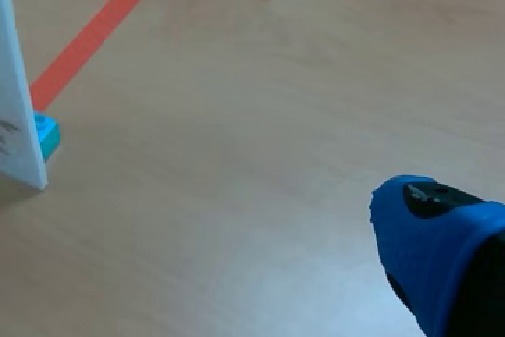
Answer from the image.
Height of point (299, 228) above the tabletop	0 mm.
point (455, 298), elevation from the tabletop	206 mm.
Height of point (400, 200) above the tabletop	203 mm.
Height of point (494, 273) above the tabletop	217 mm.
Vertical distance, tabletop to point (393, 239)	197 mm.
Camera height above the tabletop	291 mm.
